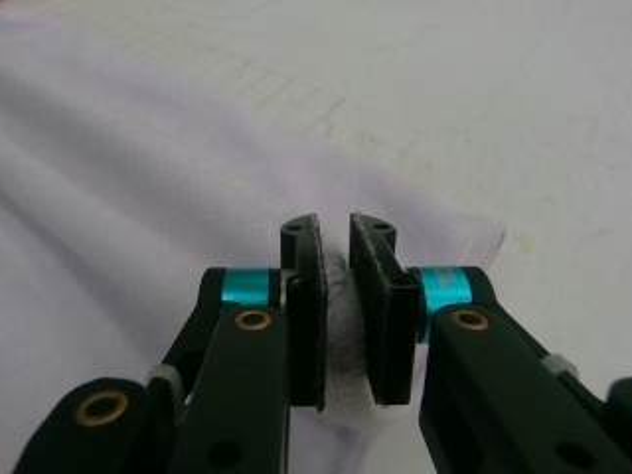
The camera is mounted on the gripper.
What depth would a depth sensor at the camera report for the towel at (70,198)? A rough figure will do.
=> 7in.
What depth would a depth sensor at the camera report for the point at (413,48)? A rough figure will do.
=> 12in.
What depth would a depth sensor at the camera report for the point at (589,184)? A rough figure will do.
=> 9in.
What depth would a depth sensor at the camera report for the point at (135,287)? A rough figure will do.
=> 6in.
